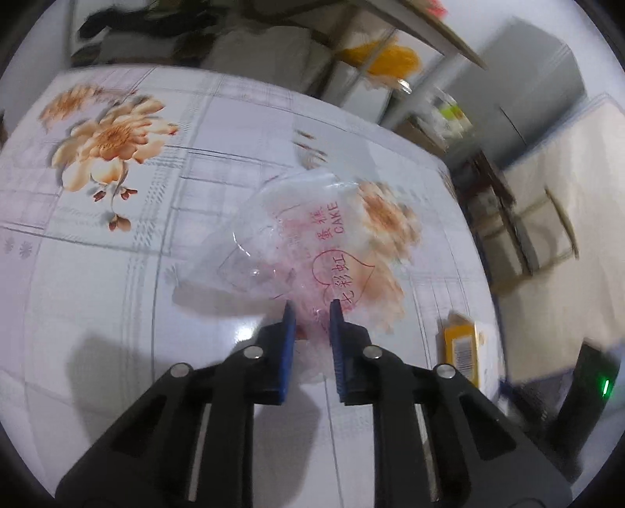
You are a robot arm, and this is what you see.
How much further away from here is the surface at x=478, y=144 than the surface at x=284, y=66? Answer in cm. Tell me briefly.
The extra depth of the surface at x=478, y=144 over the surface at x=284, y=66 is 47cm.
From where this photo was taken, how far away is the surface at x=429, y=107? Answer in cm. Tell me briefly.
Along the camera's viewing axis, the surface at x=429, y=107 is 114cm out.
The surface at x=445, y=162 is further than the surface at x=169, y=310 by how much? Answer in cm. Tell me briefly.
The range offset of the surface at x=445, y=162 beyond the surface at x=169, y=310 is 137cm.
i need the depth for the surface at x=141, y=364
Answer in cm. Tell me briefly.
The camera sees the surface at x=141, y=364 at a depth of 9cm.
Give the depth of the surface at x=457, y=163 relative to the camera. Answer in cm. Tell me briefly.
The distance between the lens and the surface at x=457, y=163 is 138cm.
